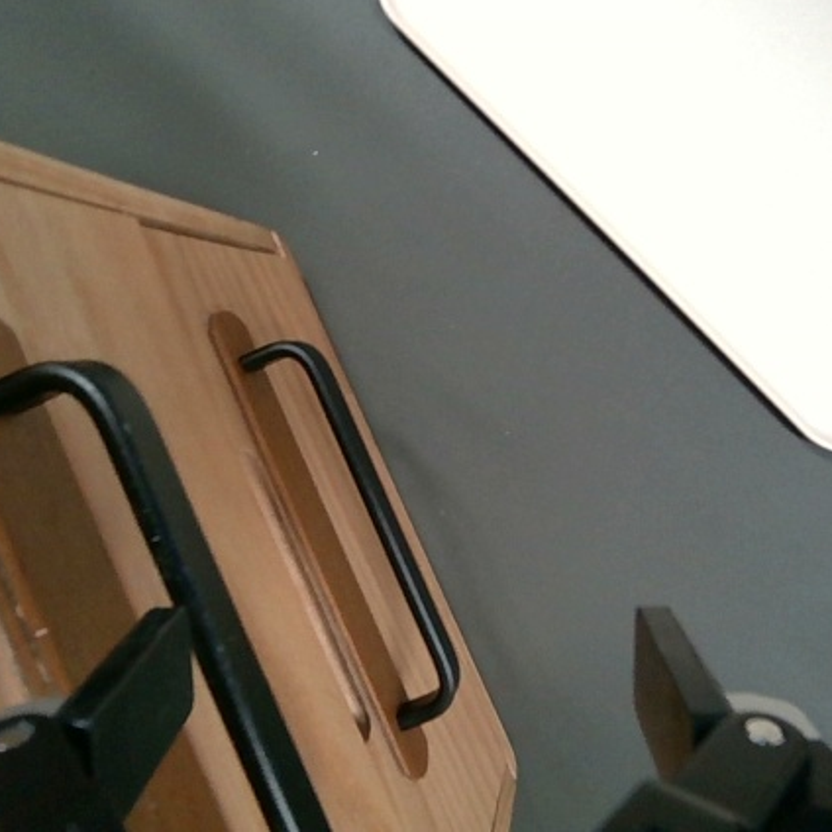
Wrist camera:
**How far above or below the gripper's pointing line does the handle seen at (415, 713) sit in the in-hand camera? No need to be exact. Reply in plain English.**
Target offset 11 cm down.

**10 cm forward along the gripper axis — would that still leave it short of the handle seen at (415, 713)?**
Yep

